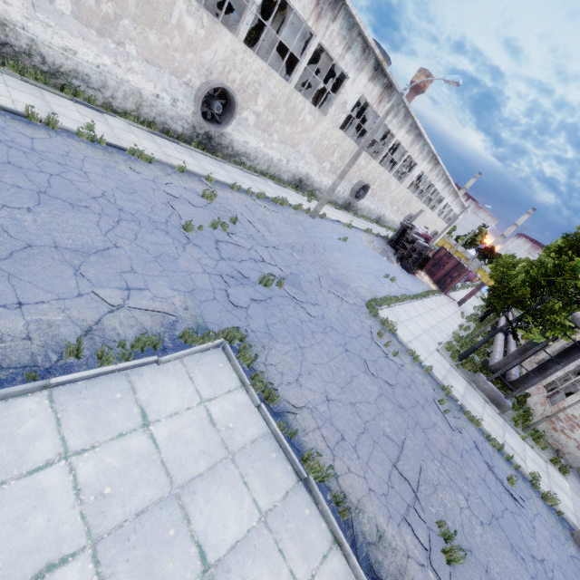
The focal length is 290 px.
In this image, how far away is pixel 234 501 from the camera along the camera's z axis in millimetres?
4316

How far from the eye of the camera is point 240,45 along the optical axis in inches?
545

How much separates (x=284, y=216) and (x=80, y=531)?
15.0 m

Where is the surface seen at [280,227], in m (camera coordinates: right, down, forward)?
(-0.48, -3.13, 14.61)

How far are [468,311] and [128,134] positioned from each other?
32.1 meters

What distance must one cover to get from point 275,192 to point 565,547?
19.9 metres

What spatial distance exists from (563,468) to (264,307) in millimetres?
14740

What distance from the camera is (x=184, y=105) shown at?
47.0ft

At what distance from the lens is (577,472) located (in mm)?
13758

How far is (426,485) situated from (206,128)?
17.9 metres

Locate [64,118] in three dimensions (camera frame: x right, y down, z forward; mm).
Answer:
(-7584, -5783, 9766)

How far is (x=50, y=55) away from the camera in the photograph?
10500 mm

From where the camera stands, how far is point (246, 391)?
591 cm

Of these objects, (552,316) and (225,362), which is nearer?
(225,362)

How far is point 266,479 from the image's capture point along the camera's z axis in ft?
15.9

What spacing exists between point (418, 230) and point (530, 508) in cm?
2342

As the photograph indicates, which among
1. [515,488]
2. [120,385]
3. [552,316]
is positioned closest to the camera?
[120,385]

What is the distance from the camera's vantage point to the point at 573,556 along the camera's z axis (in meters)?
8.41

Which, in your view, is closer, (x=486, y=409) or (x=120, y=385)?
(x=120, y=385)

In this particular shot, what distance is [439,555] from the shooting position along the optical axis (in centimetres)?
570

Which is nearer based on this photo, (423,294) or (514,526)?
(514,526)

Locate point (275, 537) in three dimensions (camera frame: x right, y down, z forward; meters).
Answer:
(-0.21, 3.67, 4.29)

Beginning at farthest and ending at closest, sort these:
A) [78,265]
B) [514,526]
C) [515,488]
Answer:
[515,488]
[514,526]
[78,265]
